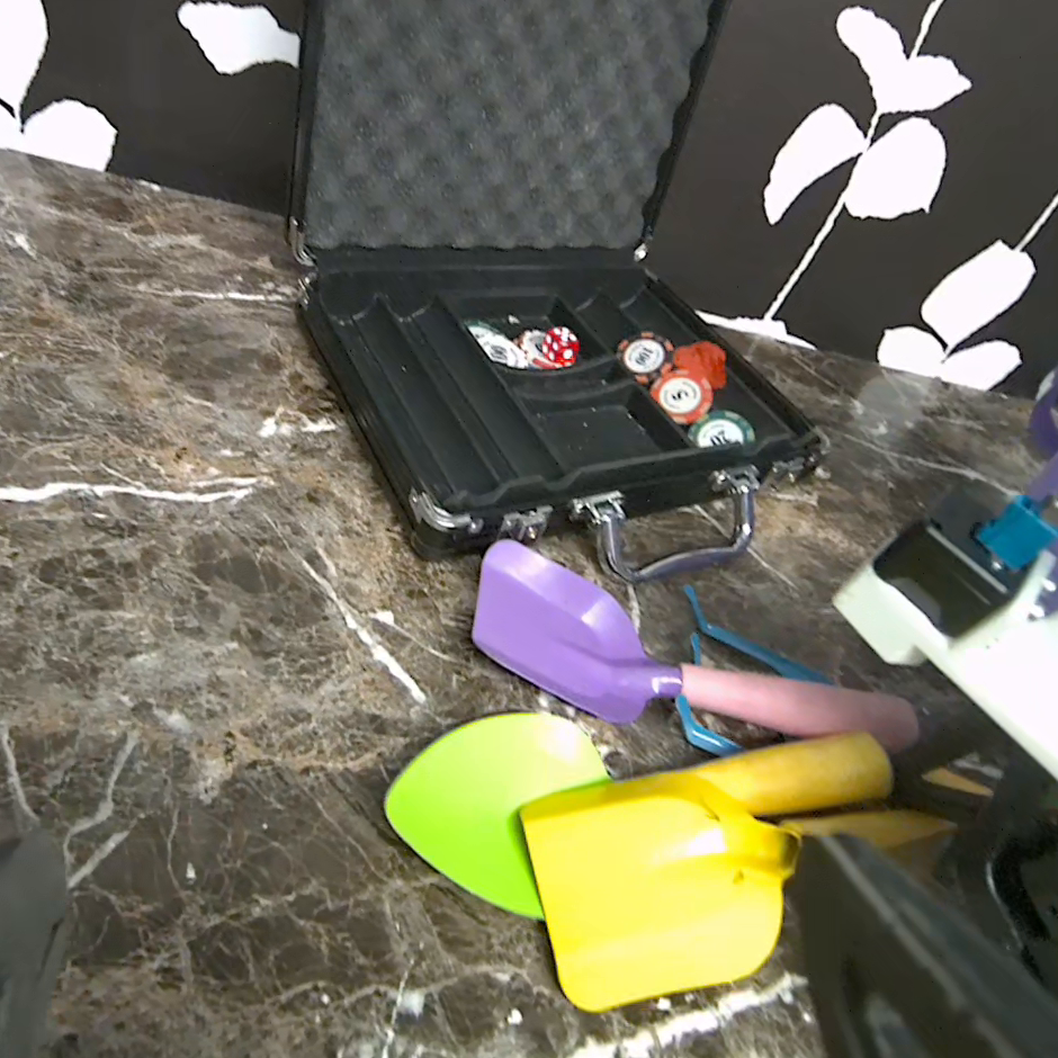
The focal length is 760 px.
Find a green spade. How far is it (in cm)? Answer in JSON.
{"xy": [514, 756], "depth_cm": 29.5}
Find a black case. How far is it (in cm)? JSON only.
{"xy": [514, 20], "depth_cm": 46.4}
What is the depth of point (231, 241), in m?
0.547
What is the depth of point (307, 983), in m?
0.235
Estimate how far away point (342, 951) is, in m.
0.243
